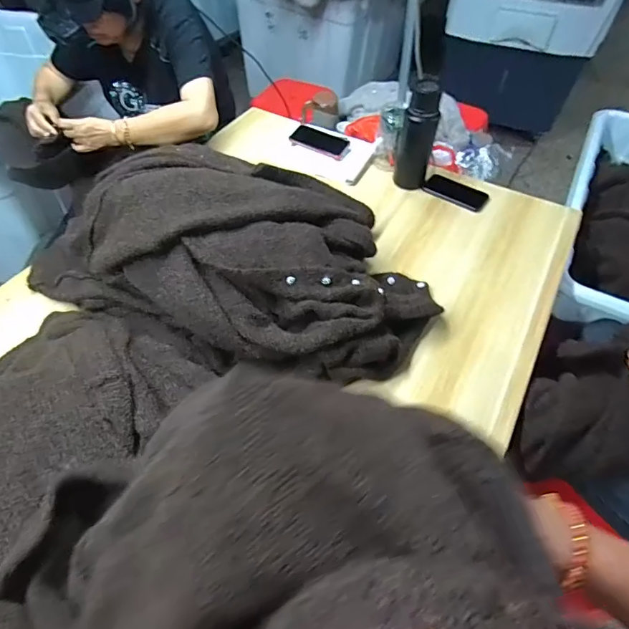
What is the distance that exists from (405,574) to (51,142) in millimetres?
1214

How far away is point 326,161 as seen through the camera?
1.12 metres

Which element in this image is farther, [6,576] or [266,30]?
[266,30]

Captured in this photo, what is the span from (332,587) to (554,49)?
248.5 centimetres

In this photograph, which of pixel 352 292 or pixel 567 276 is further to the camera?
pixel 567 276

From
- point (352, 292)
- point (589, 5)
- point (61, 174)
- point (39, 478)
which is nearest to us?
point (39, 478)

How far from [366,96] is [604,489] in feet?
4.40

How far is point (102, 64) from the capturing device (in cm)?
115.8

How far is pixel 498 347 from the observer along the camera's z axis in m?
0.79

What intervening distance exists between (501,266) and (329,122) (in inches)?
33.09

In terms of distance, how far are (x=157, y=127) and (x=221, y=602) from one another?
1045mm

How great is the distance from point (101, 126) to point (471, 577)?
1.16 m

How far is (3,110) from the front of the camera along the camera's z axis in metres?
1.12

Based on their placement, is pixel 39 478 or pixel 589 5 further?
pixel 589 5

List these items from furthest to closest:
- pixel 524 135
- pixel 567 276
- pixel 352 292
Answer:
pixel 524 135
pixel 567 276
pixel 352 292

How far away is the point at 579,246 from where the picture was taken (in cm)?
109.7

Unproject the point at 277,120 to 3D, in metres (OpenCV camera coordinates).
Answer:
(-0.108, -0.567, 1.230)

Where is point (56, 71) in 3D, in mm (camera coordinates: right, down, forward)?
(-712, -668, 1159)

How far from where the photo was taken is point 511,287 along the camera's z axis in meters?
0.87

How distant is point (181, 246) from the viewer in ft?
2.34

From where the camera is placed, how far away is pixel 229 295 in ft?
2.31

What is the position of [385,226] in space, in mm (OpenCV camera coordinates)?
(167, -207, 985)

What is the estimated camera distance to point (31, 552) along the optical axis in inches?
16.35
